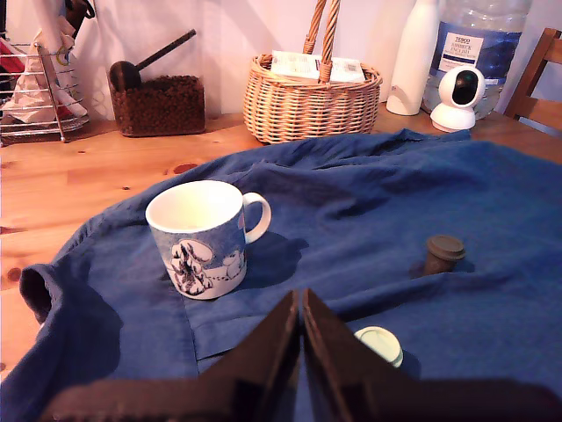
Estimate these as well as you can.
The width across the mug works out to 11.1 centimetres.
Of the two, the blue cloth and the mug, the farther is the blue cloth.
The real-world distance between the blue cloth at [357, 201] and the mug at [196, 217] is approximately 20.6 centimetres.
